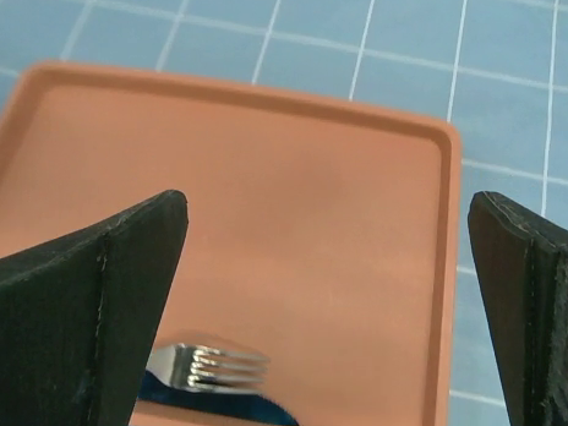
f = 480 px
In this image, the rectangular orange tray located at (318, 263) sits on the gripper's left.
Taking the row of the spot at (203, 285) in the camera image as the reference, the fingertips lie above it.
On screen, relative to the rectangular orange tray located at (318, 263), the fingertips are higher.
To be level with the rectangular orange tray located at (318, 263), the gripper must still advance 6.7 centimetres.
